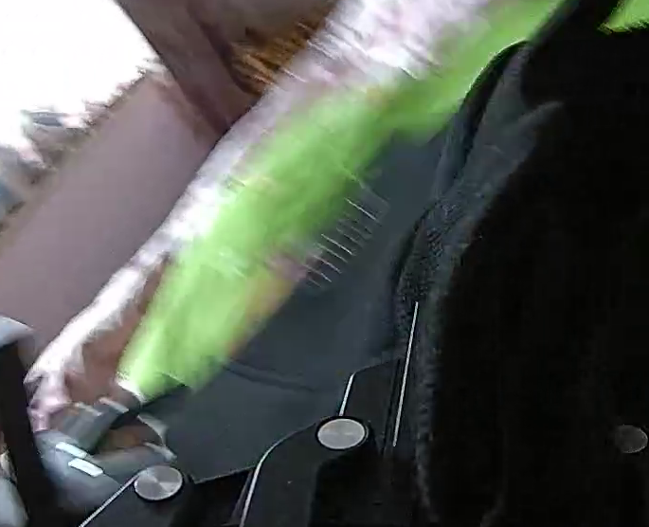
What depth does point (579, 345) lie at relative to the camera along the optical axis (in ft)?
0.291

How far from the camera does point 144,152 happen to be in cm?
231.8

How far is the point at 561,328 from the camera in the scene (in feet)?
0.290

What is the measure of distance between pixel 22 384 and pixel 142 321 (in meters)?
0.781

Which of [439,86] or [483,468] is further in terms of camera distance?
[439,86]

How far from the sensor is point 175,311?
67.1 centimetres

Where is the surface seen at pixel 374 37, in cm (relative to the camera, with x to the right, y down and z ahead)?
(12.2, -60.5, 149.7)

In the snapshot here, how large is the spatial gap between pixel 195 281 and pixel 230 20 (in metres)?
2.093

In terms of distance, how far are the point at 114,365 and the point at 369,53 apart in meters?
1.032

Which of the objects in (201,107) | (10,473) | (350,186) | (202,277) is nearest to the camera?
(10,473)

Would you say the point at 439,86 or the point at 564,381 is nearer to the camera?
the point at 564,381

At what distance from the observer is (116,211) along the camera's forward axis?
7.345 feet

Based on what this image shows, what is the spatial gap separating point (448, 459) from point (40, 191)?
2321 mm

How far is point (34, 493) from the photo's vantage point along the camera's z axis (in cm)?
23.0

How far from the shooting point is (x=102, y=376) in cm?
97.1

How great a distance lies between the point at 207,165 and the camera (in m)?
2.436

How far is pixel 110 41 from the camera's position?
7.756 ft

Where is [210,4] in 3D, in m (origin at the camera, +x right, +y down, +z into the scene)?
(-0.543, -1.103, 2.377)

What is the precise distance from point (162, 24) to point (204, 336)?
1997 millimetres

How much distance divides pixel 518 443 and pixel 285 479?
0.112 ft

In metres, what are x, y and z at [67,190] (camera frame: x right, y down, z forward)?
(-1.027, -0.250, 2.154)

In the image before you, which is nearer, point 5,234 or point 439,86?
point 439,86

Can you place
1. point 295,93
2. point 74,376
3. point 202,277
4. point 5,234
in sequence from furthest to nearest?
point 5,234 → point 295,93 → point 74,376 → point 202,277
